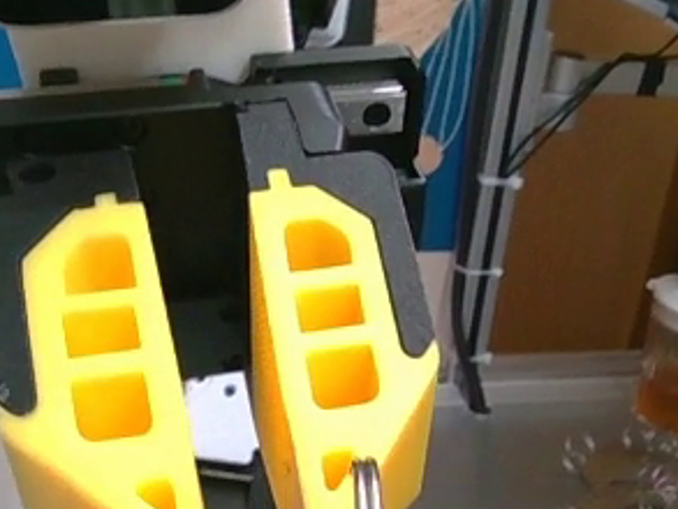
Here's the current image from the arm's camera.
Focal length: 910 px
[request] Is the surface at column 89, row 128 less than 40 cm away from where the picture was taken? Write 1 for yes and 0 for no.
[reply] 1
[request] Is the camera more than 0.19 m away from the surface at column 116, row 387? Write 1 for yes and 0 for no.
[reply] 0
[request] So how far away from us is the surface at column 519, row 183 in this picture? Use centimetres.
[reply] around 76.9 cm
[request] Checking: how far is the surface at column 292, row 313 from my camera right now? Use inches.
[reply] around 5.6 in
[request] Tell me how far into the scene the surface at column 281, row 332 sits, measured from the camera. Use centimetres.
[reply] around 13.9 cm
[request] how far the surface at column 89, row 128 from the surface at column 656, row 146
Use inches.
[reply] around 38.7 in
